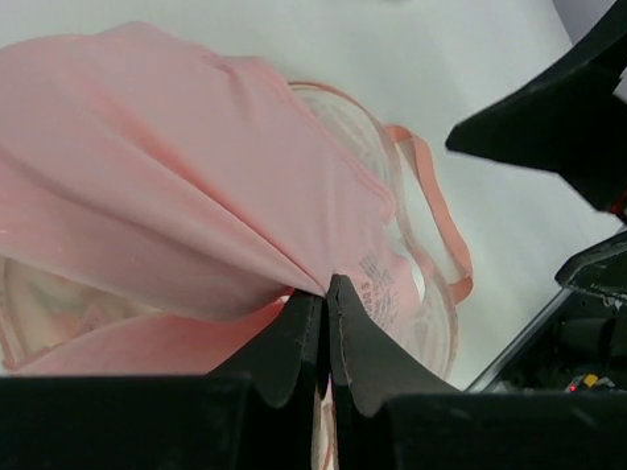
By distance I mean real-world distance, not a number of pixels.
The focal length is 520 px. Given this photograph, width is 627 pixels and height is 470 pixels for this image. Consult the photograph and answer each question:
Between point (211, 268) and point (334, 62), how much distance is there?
403mm

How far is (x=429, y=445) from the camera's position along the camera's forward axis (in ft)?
0.103

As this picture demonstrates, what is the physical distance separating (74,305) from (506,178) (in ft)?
1.496

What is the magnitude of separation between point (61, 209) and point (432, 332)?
0.417 meters

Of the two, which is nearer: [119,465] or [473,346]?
[119,465]

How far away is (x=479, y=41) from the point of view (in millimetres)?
584

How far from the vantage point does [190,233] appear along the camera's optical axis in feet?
0.402

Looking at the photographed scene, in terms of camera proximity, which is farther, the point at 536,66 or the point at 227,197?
the point at 536,66

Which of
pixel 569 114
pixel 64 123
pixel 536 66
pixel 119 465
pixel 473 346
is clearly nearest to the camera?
pixel 119 465

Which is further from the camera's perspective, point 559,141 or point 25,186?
point 559,141

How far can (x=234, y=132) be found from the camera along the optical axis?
14.5cm

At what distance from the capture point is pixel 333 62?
48.8 centimetres

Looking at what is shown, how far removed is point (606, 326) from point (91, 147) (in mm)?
542

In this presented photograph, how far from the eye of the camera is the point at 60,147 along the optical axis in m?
0.122

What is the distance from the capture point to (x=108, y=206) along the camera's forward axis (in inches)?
4.82

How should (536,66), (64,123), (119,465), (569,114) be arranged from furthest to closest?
(536,66)
(569,114)
(64,123)
(119,465)

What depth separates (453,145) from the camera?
24.7cm

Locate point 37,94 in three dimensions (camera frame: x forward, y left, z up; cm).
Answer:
(12.4, 6.7, 3.4)

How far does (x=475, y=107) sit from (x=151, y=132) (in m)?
0.507

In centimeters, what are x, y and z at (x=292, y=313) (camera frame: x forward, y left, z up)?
(11.1, 0.4, -1.7)

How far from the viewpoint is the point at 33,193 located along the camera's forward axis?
12.4cm

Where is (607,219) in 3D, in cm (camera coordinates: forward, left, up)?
(65.5, -38.1, 2.0)

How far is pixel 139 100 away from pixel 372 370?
92mm
